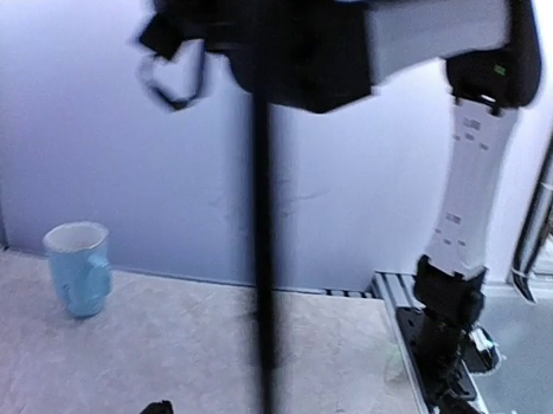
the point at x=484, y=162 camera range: 39.4 cm
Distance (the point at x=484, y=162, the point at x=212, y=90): 40.9 cm
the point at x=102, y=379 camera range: 42.3 cm
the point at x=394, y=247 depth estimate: 72.1 cm
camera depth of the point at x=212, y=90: 62.2 cm
